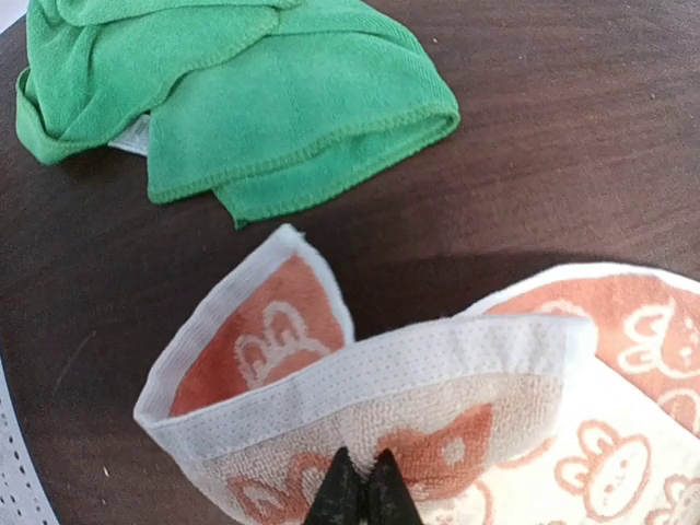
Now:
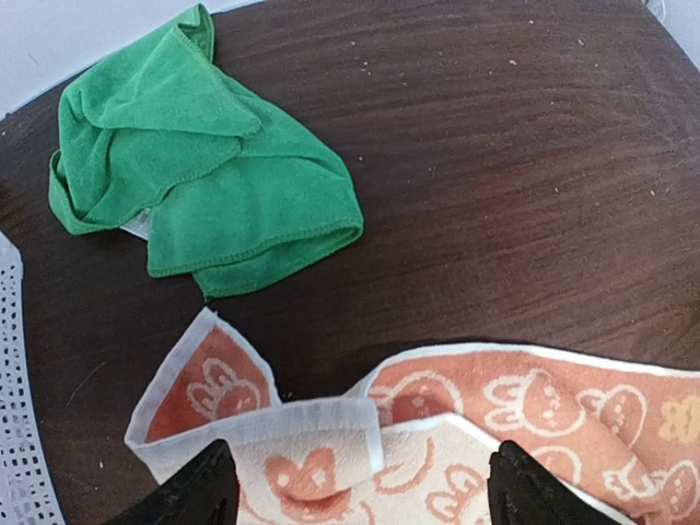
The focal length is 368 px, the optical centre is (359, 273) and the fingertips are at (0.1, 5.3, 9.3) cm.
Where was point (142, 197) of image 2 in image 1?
[139, 98]
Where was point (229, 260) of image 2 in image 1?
[269, 166]
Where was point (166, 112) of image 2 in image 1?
out of view
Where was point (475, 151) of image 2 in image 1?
[565, 44]
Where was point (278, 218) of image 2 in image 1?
[339, 105]
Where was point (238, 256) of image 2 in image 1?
[284, 159]
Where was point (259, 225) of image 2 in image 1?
[312, 116]
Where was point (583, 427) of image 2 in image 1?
out of view
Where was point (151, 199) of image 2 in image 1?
[151, 99]
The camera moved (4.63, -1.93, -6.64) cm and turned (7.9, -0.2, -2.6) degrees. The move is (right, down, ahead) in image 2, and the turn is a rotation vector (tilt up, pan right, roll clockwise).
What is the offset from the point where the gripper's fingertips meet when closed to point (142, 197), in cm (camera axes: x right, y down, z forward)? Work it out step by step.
In image 1: (139, 98)
Lens distortion: too large to triangulate
Depth ≈ 23.5 cm
Right of the camera ≈ -15.9 cm
Down from the camera ≈ -5.6 cm
From the fingertips = (right, down, depth) − fingertips = (-15.9, -5.6, 23.5) − (0.1, 5.3, 9.3) = (-16.0, -10.9, 14.2) cm
If I closed now, would that point be between the fingertips? no
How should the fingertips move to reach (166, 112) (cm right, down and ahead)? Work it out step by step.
In image 1: out of view, so can't triangulate
Depth ≈ 22.6 cm
Right of the camera ≈ -14.0 cm
Down from the camera ≈ -11.8 cm
From the fingertips = (right, down, depth) − fingertips = (-14.0, -11.8, 22.6) − (0.1, 5.3, 9.3) = (-14.1, -17.1, 13.3) cm
If I closed now, would that point be between the fingertips? no
